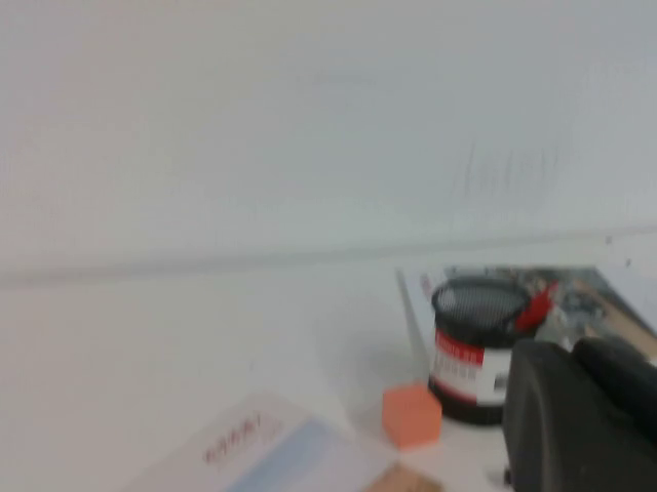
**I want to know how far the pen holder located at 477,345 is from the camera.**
44.6 centimeters.

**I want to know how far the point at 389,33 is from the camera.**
68.1 centimeters.

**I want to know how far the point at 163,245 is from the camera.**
73.6 centimeters.

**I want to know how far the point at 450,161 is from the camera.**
77.0 centimeters.

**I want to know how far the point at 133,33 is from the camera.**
62.4 centimeters.

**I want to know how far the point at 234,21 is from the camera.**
63.9 centimeters.

